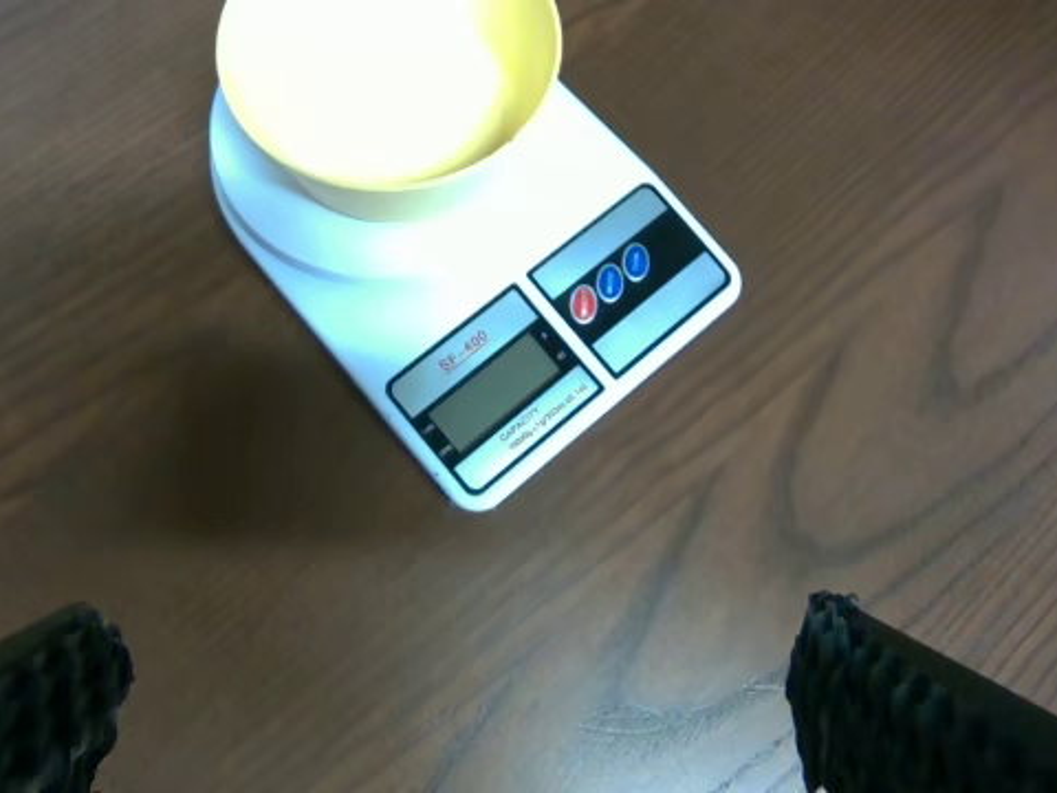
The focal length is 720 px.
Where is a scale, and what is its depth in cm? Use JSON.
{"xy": [503, 309], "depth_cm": 28.4}
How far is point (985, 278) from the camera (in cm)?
31.0
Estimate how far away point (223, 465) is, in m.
0.288
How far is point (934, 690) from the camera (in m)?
0.072
